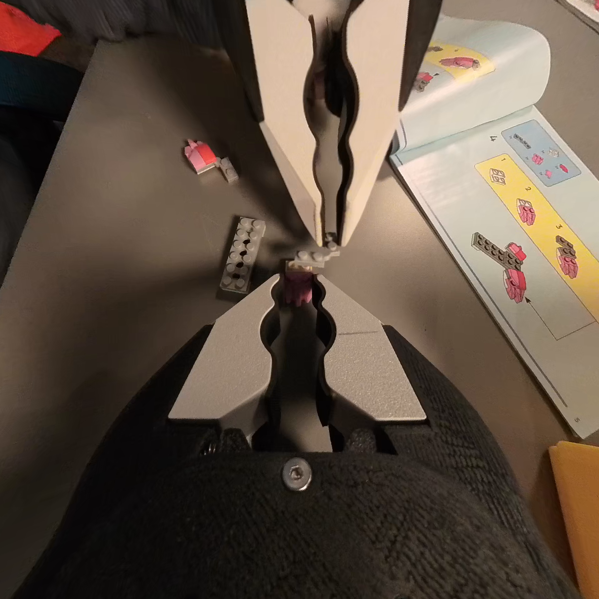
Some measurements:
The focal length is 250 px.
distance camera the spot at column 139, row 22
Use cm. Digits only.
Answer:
20.7
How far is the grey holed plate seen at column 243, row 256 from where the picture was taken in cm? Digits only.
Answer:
15.4
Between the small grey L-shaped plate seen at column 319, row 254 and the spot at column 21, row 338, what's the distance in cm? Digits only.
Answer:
17.7
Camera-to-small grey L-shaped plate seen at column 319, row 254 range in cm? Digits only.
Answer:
14.4
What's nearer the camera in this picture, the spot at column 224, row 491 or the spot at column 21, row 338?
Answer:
spot at column 224, row 491
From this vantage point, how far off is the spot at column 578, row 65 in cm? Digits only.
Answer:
21.2
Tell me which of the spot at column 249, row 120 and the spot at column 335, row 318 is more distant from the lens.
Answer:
spot at column 249, row 120
